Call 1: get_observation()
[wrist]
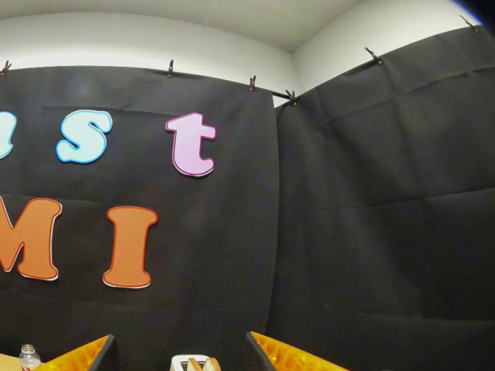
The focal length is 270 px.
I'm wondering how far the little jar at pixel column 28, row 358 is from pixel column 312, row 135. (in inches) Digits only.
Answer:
50.6
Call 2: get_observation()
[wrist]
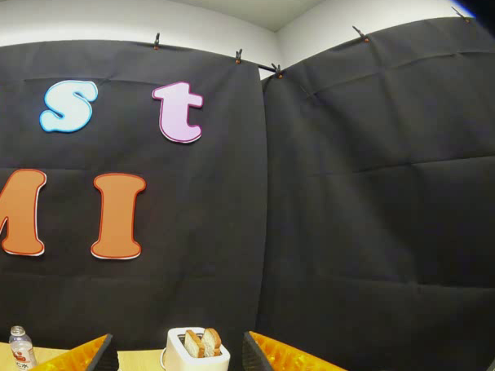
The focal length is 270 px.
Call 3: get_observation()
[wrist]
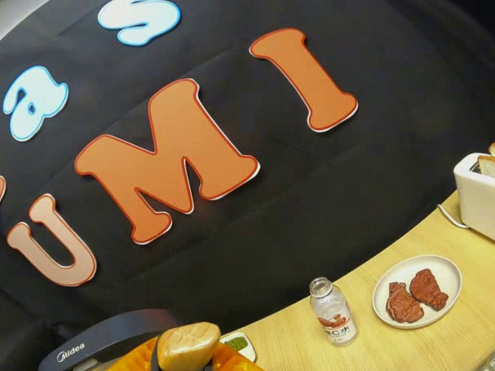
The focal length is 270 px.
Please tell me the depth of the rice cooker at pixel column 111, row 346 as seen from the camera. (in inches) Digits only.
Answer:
5.6
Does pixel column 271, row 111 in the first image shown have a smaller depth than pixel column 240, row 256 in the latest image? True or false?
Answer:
false
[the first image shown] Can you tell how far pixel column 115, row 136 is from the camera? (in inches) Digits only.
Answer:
31.9
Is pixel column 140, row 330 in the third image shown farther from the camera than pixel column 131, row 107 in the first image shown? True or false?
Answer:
false
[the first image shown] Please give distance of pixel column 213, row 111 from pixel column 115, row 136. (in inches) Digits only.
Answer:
15.8
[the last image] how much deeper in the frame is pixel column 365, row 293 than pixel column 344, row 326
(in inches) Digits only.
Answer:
5.9
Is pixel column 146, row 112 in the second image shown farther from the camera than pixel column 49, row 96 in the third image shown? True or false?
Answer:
true
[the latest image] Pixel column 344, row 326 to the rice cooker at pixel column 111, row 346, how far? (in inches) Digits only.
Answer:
15.1
